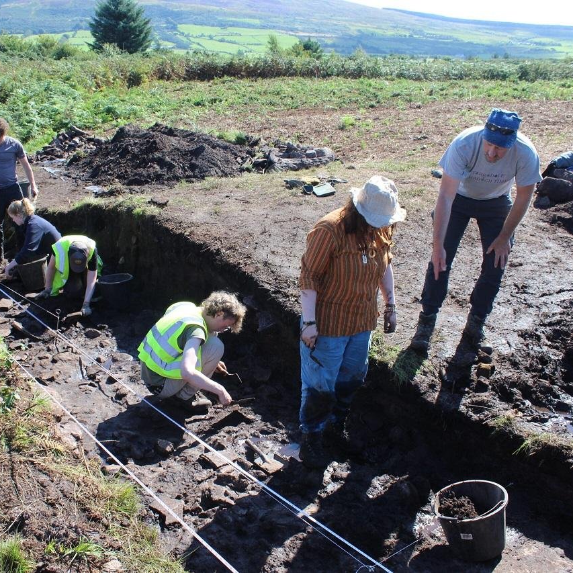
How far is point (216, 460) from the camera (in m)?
4.71
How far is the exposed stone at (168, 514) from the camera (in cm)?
417.0
